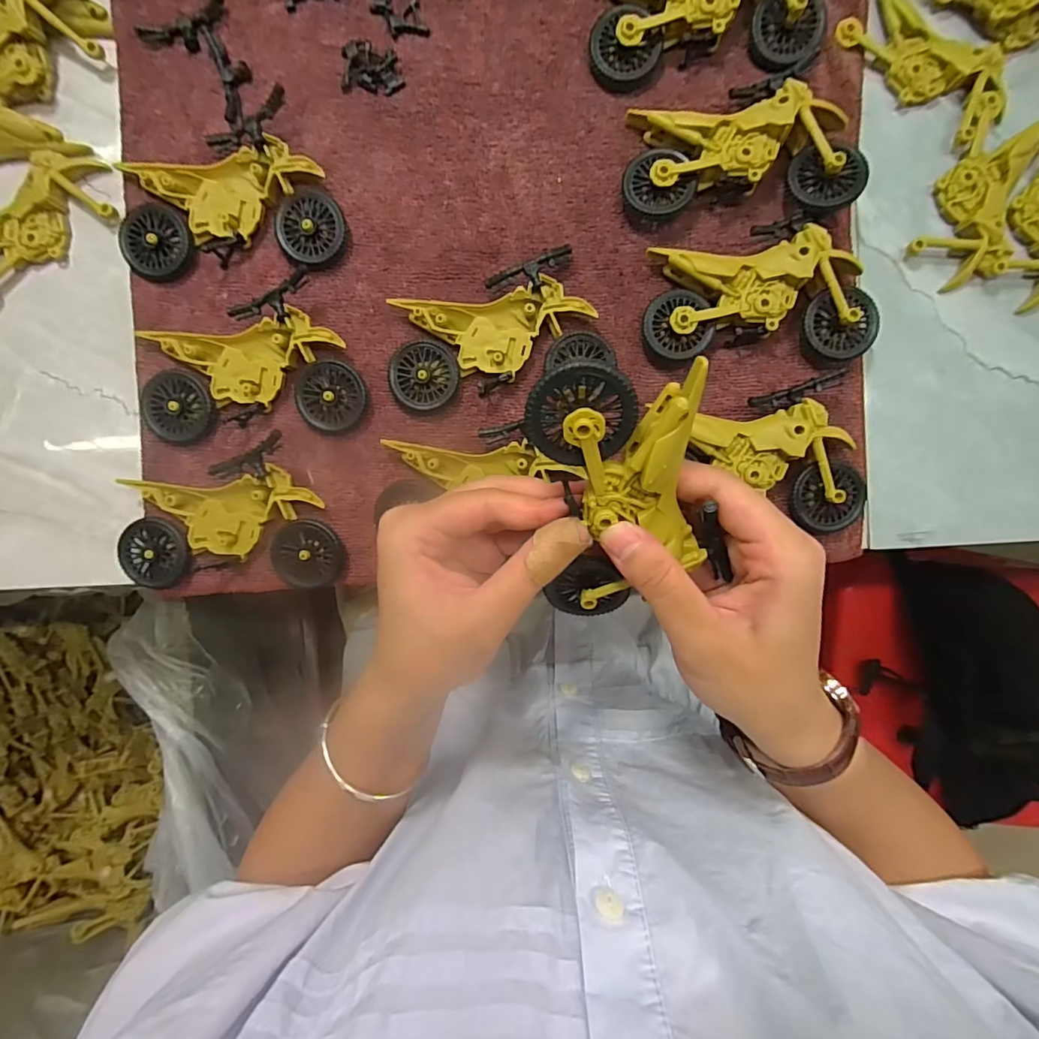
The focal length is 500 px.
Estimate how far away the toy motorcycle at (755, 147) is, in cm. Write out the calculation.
Edge pixels: (621, 179), (867, 169)
Physical size ≈ 12.5 cm
Size in pixels = √((867 − 621)² + (179 − 169)²) = 246 px
Distance from the camera = focal length × physical size ÷ size in pixels = 500 × 12.5 ÷ 246 = 25.4 cm
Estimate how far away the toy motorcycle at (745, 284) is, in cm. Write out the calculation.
Edge pixels: (642, 318), (878, 318)
Physical size ≈ 12.2 cm
Size in pixels = 878 − 642 = 236 px
Distance from the camera = focal length × physical size ÷ size in pixels = 500 × 12.2 ÷ 236 = 25.8 cm
